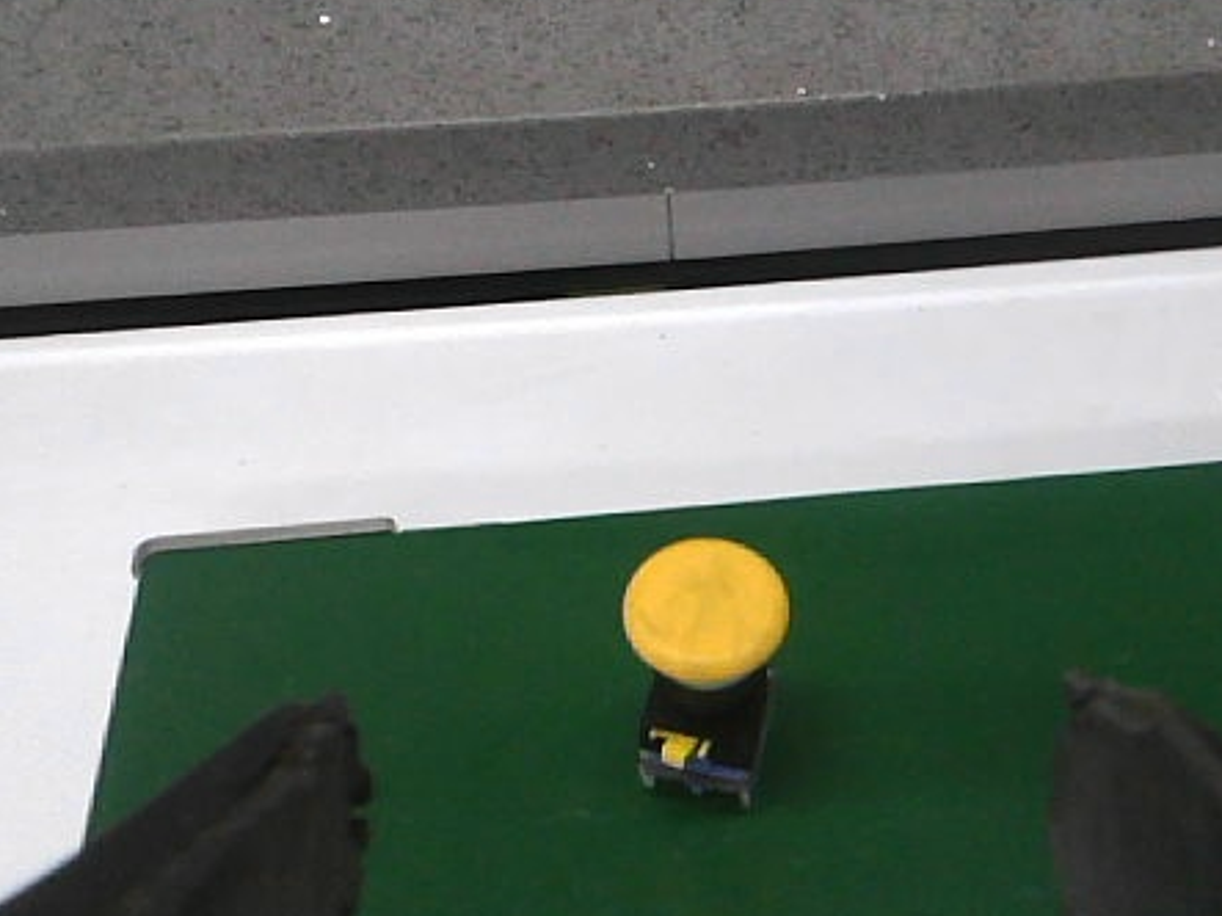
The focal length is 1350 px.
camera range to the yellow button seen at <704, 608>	30.7cm
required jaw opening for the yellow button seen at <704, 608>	3.7cm
